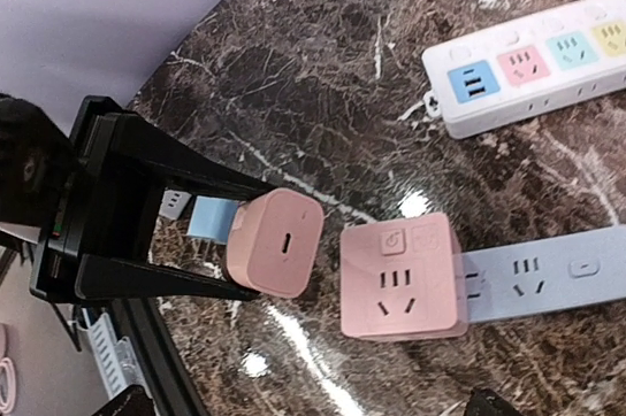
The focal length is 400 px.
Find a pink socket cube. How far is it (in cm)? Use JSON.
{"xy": [277, 226], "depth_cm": 15.8}
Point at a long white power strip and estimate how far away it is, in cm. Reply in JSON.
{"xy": [543, 62], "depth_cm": 24.1}
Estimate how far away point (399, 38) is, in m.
0.354
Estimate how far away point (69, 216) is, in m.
0.155
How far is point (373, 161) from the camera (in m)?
0.322
